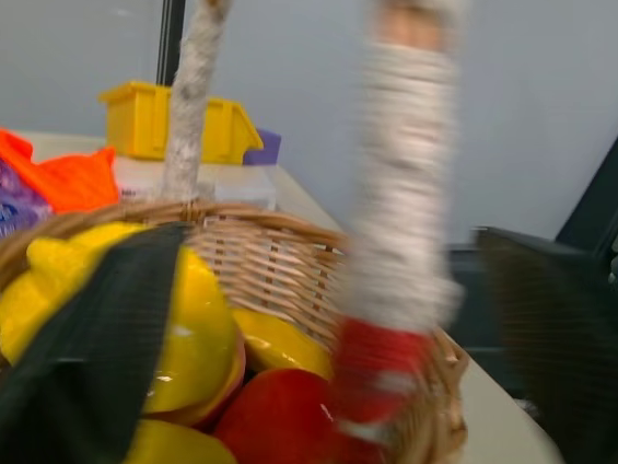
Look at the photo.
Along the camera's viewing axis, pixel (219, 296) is 16.7 cm out.
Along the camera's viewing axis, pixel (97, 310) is 6.3 cm out.
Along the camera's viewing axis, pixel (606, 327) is 6.5 cm out.
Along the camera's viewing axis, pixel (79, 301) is 6.5 cm out.
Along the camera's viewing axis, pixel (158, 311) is 8.0 cm out.
